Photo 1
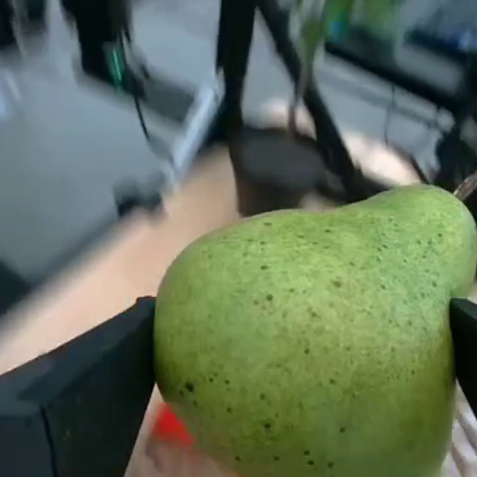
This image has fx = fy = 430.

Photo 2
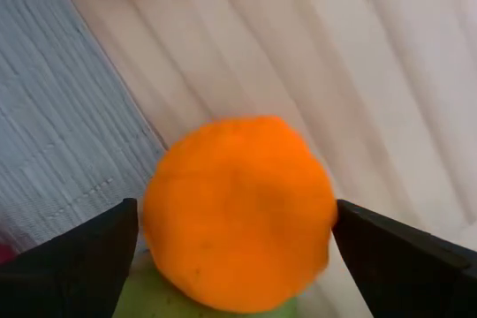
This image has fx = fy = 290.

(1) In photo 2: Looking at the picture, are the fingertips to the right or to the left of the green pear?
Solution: right
